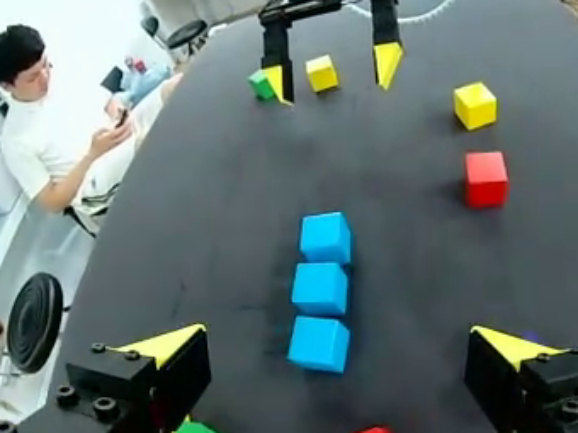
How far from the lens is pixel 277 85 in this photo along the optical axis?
311 millimetres

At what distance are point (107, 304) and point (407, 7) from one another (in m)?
0.596

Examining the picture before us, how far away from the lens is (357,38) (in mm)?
470

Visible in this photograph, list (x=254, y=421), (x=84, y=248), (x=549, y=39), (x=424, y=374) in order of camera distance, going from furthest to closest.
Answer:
(x=84, y=248), (x=549, y=39), (x=254, y=421), (x=424, y=374)

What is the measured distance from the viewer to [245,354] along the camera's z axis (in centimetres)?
26.3

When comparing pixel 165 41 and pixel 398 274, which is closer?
pixel 398 274

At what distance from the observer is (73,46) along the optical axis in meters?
1.830

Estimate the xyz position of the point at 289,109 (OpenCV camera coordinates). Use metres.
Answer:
(-0.001, -0.130, 0.424)

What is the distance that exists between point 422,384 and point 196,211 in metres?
0.282

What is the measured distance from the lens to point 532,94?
0.956 ft

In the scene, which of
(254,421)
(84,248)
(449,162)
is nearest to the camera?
(254,421)

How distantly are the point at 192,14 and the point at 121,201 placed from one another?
308.4 centimetres

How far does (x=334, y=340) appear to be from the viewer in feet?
0.699

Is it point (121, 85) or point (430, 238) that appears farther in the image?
point (121, 85)

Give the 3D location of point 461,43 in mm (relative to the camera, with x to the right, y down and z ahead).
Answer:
(215, -223, 380)

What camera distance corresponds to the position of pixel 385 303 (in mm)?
243

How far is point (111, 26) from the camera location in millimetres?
2099

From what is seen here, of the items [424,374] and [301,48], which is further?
[301,48]

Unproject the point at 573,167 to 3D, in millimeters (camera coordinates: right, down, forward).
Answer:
(239, -40, 231)

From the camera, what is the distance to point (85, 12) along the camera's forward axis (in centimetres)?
187.4

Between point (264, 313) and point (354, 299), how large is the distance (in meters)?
0.073

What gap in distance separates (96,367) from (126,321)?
30.2 centimetres

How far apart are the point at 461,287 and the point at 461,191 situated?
0.283 ft
